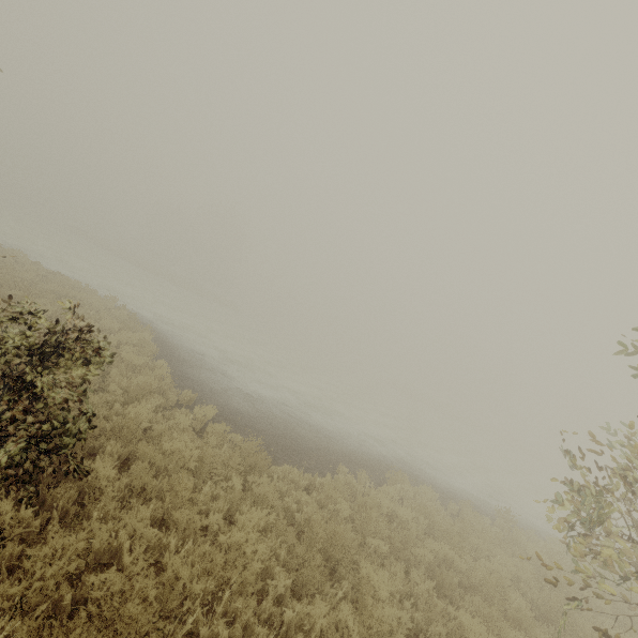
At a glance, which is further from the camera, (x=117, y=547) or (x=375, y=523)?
(x=375, y=523)

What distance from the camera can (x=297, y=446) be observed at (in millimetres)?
11004

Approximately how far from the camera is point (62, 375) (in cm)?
432

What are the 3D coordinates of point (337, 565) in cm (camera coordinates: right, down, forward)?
(31, 426, 596)

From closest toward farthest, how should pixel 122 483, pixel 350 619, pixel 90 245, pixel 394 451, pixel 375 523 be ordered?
pixel 350 619
pixel 122 483
pixel 375 523
pixel 394 451
pixel 90 245

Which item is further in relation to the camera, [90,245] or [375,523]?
[90,245]

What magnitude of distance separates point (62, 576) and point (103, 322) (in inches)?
402

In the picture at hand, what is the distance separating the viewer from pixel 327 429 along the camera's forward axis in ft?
48.0

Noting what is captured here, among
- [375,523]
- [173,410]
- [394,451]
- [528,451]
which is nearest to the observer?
[375,523]

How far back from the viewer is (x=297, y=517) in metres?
6.58

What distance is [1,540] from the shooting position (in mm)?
3850

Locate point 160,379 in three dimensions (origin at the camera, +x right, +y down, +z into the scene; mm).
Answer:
(-4636, 1775, 9903)

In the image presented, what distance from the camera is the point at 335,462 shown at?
11.2 meters

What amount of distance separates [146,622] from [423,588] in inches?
198

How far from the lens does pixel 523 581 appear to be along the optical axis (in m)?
8.55

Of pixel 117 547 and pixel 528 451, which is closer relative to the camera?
pixel 117 547
